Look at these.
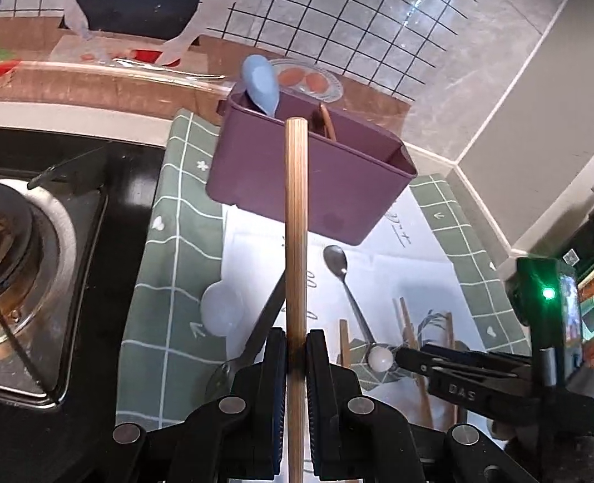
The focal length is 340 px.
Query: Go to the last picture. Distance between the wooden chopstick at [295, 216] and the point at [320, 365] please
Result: roughly 4.6 cm
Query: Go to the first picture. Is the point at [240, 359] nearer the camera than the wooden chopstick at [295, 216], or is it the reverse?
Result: The wooden chopstick at [295, 216] is nearer the lens.
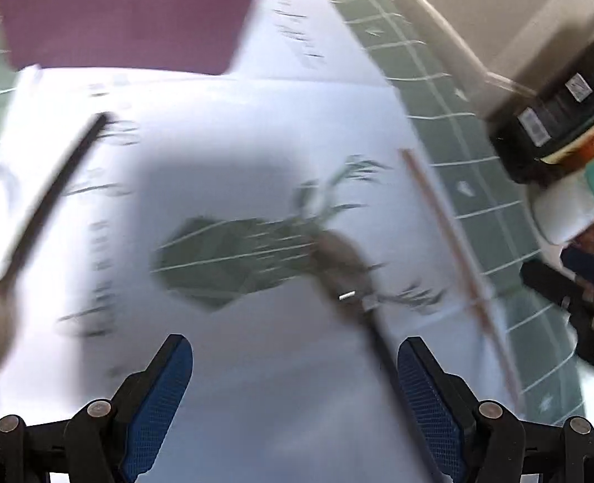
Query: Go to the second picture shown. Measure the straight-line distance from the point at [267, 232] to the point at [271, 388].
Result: Around 8.0 cm, point to point.
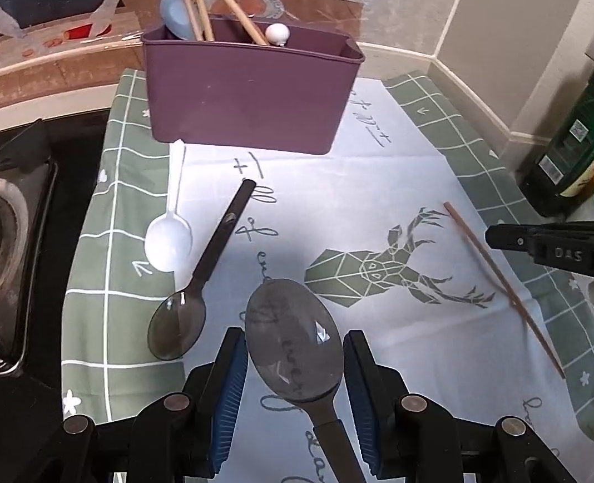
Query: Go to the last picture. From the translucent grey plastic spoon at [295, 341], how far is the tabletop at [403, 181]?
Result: The distance is about 25.0 cm.
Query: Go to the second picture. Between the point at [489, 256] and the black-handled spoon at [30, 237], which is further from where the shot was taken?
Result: The point at [489, 256], it's more distant.
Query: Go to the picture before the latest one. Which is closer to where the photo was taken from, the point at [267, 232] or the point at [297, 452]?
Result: The point at [297, 452], I think.
